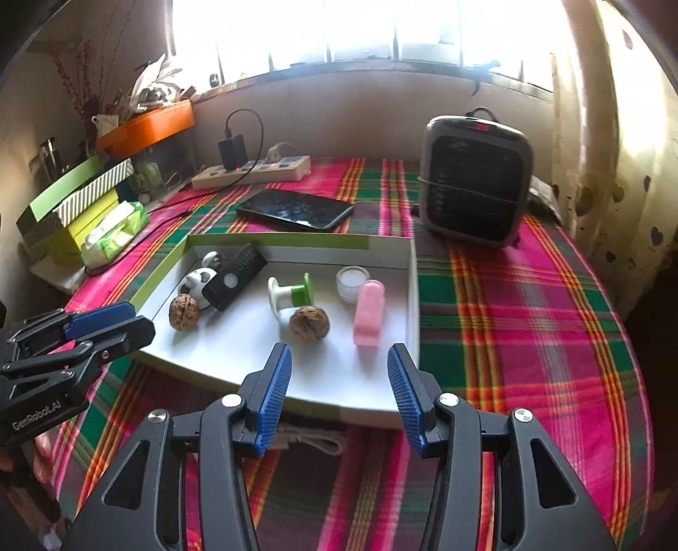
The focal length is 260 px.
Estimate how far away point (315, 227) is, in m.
0.286
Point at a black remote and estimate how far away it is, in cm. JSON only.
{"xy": [229, 282], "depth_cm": 21.3}
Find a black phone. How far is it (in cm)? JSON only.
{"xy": [312, 213], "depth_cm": 31.1}
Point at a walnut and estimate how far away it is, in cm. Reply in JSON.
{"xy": [309, 322], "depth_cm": 16.7}
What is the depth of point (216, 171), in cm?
47.5
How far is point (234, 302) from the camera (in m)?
0.222
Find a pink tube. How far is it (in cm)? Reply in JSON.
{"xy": [368, 320], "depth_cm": 17.0}
